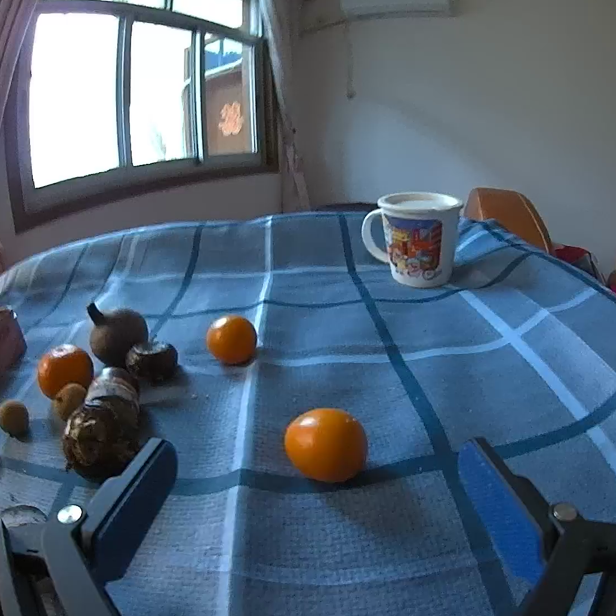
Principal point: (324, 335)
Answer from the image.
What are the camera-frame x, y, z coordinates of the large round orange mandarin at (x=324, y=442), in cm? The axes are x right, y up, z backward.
(0.4, -4.2, -14.1)
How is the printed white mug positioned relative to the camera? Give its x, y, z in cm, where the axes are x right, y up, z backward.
(10.8, 12.3, -32.6)
